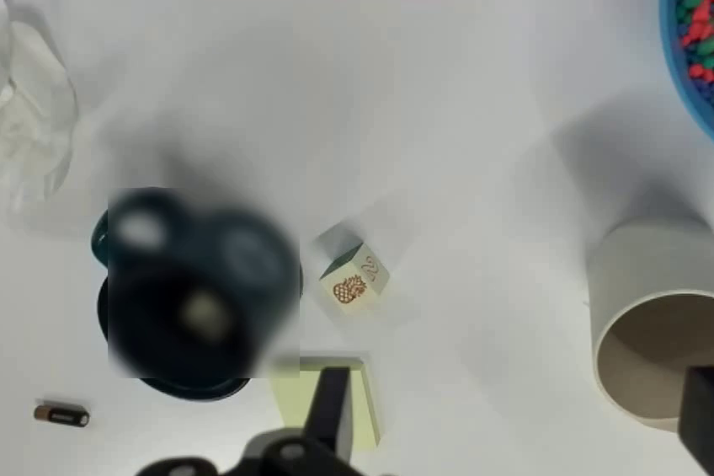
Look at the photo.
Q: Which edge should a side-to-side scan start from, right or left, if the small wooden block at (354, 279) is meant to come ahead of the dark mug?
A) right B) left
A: A
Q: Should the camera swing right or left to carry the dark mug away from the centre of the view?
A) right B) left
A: A
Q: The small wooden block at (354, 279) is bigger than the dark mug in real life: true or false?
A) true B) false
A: B
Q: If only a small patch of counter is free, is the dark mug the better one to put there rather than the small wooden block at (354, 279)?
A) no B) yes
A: A
